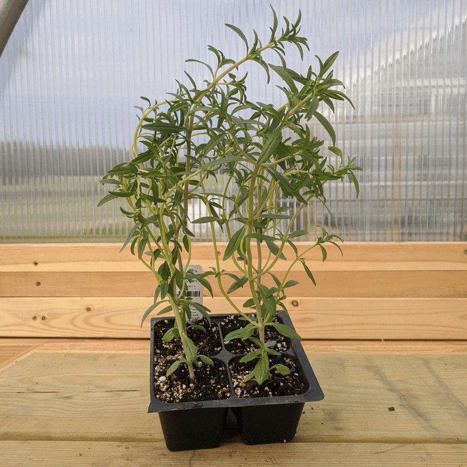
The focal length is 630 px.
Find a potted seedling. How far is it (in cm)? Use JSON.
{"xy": [235, 210], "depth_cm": 50.4}
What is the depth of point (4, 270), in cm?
79.1
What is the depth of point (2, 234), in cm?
81.2
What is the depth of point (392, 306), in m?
0.764
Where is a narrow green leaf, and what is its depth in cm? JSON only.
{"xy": [163, 127], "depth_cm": 47.9}
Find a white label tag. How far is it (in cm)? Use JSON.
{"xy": [195, 293], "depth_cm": 62.3}
